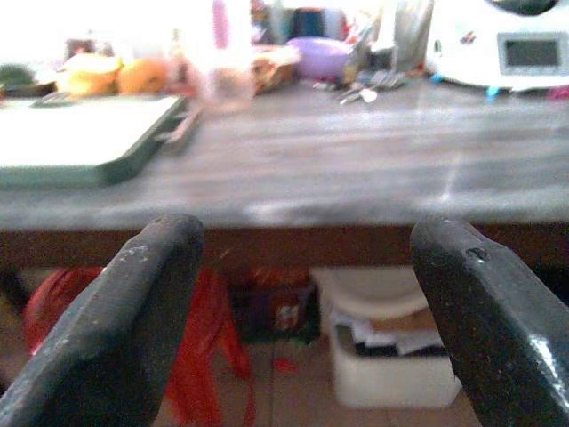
Prompt: Can you measure the white bin at <391, 348> to point <235, 36>? Report lengths in m.
Response: 0.655

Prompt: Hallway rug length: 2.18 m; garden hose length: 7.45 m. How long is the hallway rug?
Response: The hallway rug is 2.18 m long.

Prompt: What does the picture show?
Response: A blurry view of a grey countertop with a green-edged white board, a purple bowl, a white appliance and other items on it, a red plastic stool and white containers underneath, and two dark gripper fingers in front.

Prompt: Depth to the white bin at <391, 348>, please. Report lengths in m.
Response: 0.753

Prompt: Estimate the camera's range to point <194, 200>. Report lengths in m.
Response: 0.297

Prompt: From the camera, how far is point <288, 178>? Report lengths in m.
Response: 0.328

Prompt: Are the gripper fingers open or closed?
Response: The gripper fingers are open, with a wide gap between them.

